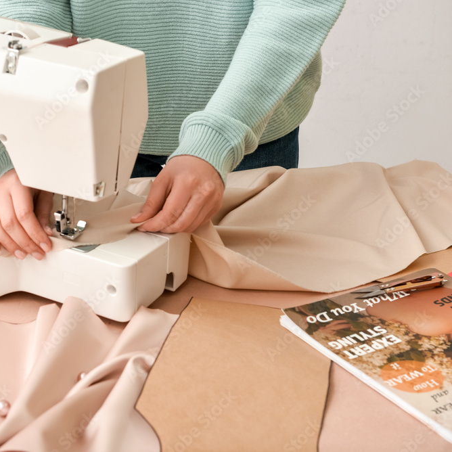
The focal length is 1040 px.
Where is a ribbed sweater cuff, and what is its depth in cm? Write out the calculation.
Location: (214, 143)
Opposite edges: (179, 134), (256, 145)
Span in pixels = sqrt((256 - 179)^2 + (145 - 134)^2) = 78 px
True span ≈ 8.3 cm
Depth = focal length * true span / span in pixels = 1040 * 8.3 / 78 = 110.7 cm
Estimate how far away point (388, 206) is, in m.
1.248
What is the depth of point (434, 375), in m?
0.964
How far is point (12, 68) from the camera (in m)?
1.003
